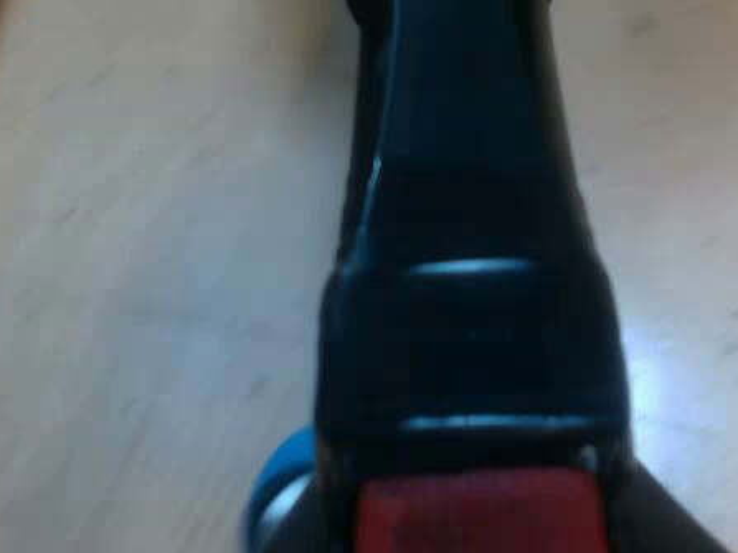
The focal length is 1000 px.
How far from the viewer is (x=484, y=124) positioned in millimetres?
100

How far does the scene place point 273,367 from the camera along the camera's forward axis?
231 mm

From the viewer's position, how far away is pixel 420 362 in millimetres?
84

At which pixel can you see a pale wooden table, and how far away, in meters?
(129,279), 0.241 meters

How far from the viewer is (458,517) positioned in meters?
0.080

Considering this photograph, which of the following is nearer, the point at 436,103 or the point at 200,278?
the point at 436,103

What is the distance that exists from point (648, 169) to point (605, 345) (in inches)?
6.23

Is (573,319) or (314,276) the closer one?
(573,319)

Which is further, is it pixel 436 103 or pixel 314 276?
pixel 314 276

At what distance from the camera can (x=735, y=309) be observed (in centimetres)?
22.2

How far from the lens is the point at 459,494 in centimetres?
8.0

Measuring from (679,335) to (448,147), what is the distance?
0.141 meters

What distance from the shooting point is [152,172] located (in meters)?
0.248

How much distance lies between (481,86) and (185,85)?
0.163 m

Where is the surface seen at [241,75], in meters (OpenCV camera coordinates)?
(-0.031, -0.050, 0.252)

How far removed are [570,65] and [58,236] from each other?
13.0cm

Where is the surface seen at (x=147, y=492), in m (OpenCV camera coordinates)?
(-0.049, 0.048, 0.227)

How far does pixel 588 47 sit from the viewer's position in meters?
0.243
